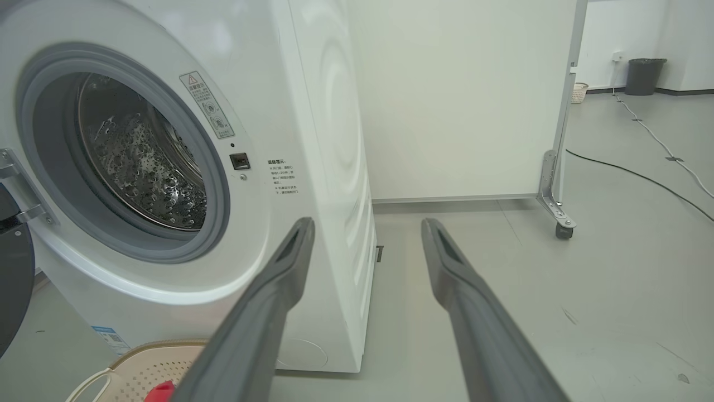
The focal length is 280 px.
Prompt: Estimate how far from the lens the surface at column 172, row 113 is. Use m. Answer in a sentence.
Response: In camera coordinates, the surface at column 172, row 113 has a depth of 0.302 metres.

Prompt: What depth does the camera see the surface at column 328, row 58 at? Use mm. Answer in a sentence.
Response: Measured from the camera, the surface at column 328, row 58 is 383 millimetres away.

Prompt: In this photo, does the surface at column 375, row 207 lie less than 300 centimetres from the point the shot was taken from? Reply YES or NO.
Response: YES

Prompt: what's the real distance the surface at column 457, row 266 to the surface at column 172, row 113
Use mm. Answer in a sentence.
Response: The 3D distance between the surface at column 457, row 266 and the surface at column 172, row 113 comes to 345 millimetres.

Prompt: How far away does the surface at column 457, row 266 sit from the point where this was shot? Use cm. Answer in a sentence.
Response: The camera is separated from the surface at column 457, row 266 by 8.0 centimetres.

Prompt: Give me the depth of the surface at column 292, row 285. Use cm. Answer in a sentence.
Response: The distance between the lens and the surface at column 292, row 285 is 8.1 centimetres.

